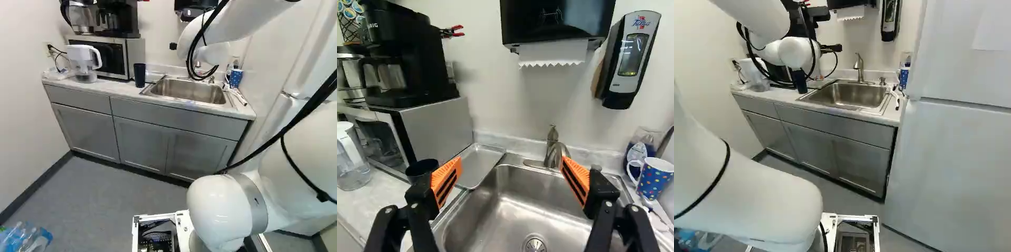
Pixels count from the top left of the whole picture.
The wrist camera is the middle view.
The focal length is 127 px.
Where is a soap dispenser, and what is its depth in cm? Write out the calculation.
Position in the image: (631, 57)
Endpoints: (605, 51), (647, 65)
Size in the image = √((647 - 605)² + (65 - 51)²) = 44 px
Actual size ≈ 14.2 cm
Distance = focal length · actual size / size in the image = 127 · 14.2 / 44 = 41.0 cm
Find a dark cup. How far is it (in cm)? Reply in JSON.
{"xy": [420, 169], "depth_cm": 42.2}
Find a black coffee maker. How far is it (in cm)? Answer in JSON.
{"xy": [405, 57], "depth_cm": 48.0}
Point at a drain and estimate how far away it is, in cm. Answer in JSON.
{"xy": [534, 245], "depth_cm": 52.7}
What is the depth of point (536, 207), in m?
0.646
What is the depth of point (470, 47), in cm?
66.5
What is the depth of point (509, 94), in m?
0.686
